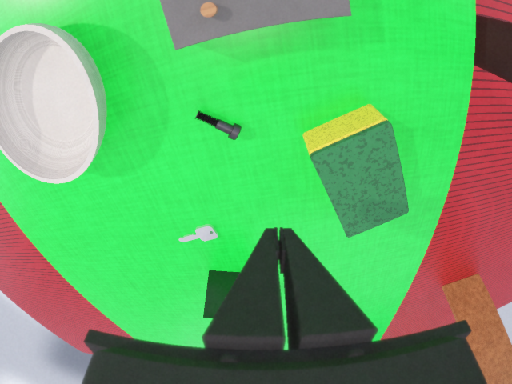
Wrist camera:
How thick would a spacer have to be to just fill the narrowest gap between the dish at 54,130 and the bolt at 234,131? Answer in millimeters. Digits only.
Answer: 67
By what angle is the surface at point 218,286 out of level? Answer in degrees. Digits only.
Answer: 90
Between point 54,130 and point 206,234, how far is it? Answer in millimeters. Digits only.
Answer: 185
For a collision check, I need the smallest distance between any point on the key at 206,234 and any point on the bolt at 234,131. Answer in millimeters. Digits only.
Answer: 102
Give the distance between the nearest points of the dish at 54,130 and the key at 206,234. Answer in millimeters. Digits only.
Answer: 124
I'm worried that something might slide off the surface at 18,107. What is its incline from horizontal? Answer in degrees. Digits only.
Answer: 40
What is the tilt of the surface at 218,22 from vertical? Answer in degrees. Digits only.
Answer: 90
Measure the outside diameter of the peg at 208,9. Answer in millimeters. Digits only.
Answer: 8
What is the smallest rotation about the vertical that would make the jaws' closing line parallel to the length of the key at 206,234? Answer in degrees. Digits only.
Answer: 21
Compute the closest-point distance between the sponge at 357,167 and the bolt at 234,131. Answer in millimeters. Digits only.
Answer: 48
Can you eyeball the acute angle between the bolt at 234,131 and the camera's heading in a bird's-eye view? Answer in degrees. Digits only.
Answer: 61
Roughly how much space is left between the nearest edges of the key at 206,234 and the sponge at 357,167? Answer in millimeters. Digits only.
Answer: 120
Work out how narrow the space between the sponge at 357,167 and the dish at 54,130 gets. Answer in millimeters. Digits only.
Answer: 147
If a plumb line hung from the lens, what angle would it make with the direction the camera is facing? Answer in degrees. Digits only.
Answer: 38
